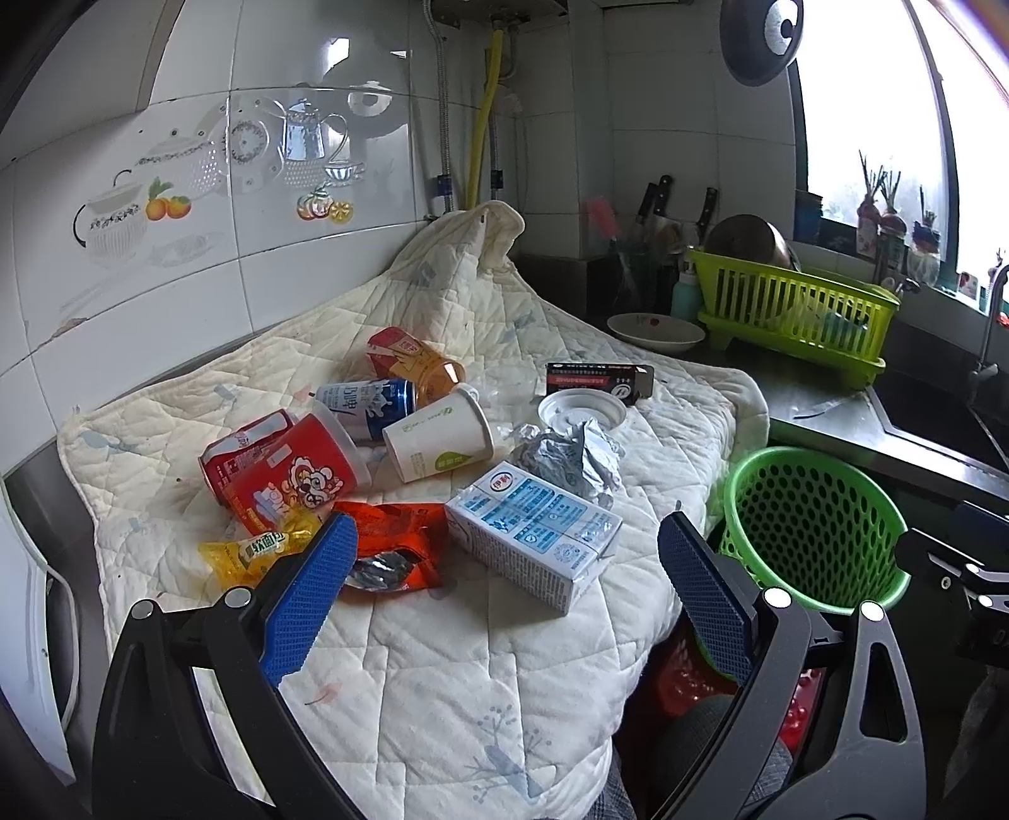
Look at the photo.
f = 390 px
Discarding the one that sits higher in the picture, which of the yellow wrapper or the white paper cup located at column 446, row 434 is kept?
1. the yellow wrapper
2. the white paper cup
1

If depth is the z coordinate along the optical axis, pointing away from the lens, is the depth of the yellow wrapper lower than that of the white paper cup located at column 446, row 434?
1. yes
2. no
1

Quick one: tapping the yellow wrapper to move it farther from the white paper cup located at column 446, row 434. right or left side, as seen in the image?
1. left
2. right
2

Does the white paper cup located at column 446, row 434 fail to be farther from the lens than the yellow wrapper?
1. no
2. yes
1

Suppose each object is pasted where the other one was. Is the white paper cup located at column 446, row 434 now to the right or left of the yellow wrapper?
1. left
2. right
1

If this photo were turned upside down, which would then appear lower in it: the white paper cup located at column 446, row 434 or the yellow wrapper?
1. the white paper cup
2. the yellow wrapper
1

